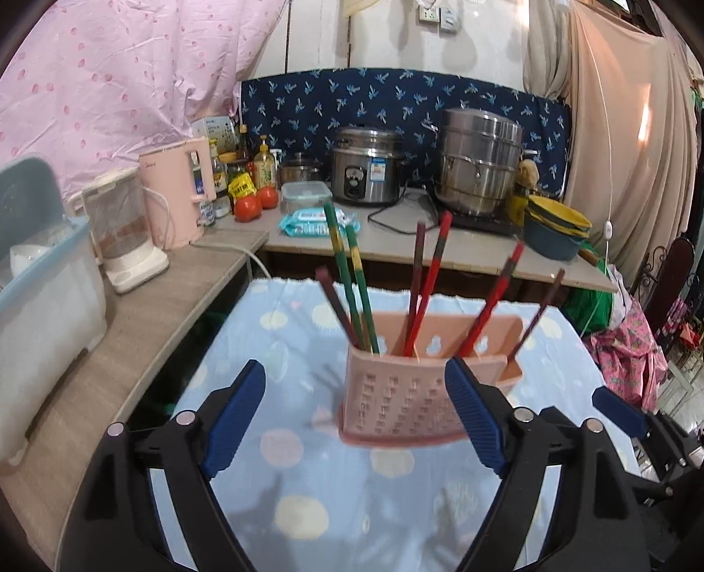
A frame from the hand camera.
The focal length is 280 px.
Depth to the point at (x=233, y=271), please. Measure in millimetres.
496
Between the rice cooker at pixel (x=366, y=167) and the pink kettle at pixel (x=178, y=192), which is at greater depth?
rice cooker
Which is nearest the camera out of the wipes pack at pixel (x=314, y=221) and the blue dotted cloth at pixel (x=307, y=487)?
blue dotted cloth
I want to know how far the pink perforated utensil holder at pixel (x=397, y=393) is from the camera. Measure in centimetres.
22.0
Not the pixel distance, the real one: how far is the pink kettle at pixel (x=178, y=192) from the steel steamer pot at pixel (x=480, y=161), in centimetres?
78.0
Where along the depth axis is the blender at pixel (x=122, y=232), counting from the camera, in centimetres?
39.6
